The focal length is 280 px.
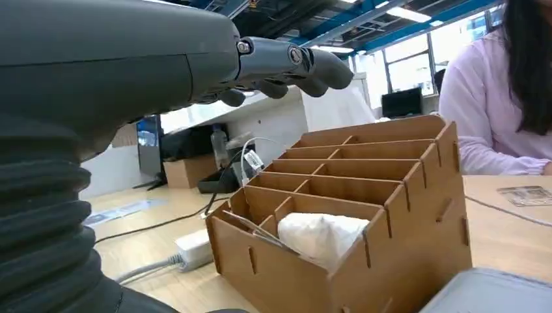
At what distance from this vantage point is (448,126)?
8.72 inches

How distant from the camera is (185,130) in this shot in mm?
1057

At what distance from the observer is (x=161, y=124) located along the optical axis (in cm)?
123.0
